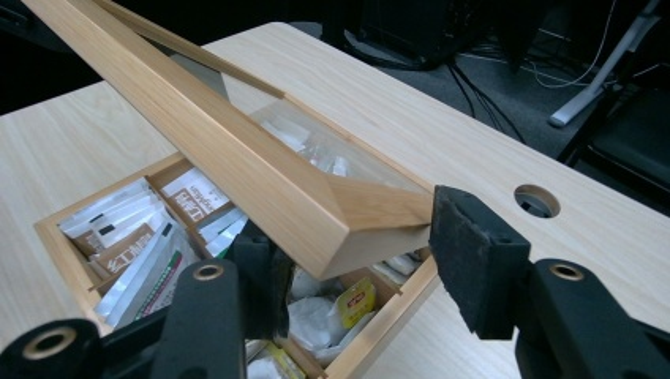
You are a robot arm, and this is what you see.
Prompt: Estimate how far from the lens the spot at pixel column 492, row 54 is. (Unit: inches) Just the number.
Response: 75.8

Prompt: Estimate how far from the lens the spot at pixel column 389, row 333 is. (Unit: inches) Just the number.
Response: 8.9

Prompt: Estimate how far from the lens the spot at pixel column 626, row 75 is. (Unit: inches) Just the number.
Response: 30.0

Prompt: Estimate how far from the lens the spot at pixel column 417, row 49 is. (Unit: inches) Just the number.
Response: 68.3

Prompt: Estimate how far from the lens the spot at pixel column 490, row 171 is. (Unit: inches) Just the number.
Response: 16.2

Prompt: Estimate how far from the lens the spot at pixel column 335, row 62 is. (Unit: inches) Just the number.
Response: 22.3

